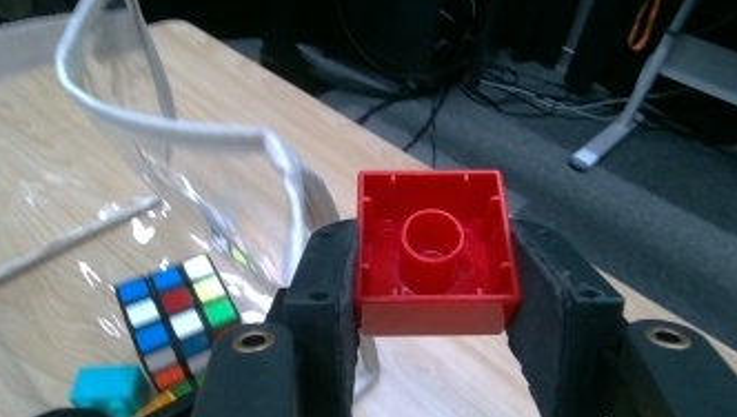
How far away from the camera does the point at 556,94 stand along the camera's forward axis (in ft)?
6.473

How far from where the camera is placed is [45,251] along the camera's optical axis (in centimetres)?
36.7

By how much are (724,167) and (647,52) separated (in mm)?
510

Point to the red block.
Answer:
(433, 253)

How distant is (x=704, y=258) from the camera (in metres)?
1.354

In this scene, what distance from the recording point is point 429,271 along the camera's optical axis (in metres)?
0.091

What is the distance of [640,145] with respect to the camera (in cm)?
175.5

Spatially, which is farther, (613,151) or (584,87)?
(584,87)

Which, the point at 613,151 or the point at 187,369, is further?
the point at 613,151

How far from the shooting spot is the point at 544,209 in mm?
1454

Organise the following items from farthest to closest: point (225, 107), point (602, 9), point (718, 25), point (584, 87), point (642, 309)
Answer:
point (584, 87) > point (602, 9) > point (718, 25) > point (225, 107) > point (642, 309)

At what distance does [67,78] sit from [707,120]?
2162 millimetres

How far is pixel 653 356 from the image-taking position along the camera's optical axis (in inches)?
2.37

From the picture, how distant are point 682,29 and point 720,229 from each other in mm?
676

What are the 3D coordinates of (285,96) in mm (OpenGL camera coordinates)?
(-94, 127, -559)

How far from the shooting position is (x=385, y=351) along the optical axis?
336 mm

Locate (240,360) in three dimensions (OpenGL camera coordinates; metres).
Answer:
(-0.017, -0.020, -0.064)

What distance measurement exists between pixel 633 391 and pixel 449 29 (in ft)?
6.204
